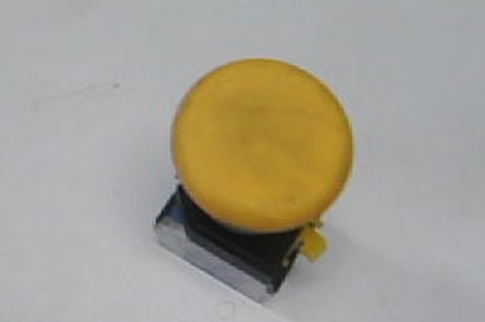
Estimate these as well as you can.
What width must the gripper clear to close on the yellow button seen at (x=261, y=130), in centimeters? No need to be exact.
4 cm, roughly.
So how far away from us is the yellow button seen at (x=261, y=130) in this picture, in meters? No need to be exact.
0.18 m or so.
